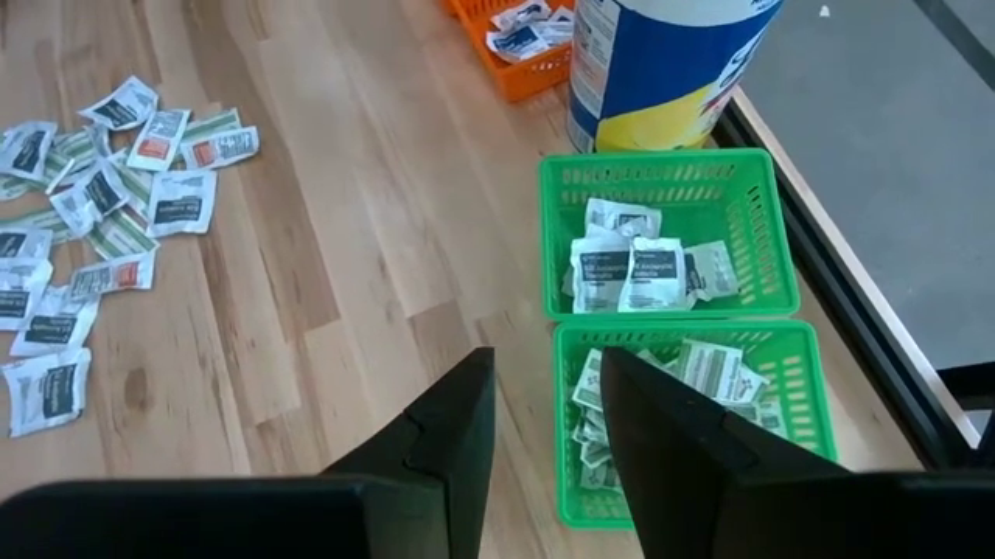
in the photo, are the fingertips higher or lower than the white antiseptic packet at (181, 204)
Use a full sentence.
The fingertips are lower in the photo.
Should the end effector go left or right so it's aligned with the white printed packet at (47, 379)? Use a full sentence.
Relative to the end effector, the white printed packet at (47, 379) falls on the left.
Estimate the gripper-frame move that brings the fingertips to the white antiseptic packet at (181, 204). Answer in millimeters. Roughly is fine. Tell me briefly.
It's 271 millimetres left, 29 millimetres down and 296 millimetres forward.
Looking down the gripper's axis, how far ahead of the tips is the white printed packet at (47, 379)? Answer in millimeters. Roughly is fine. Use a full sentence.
Projected onto the approach axis, the distance from the fingertips to the white printed packet at (47, 379) comes to 212 millimetres.
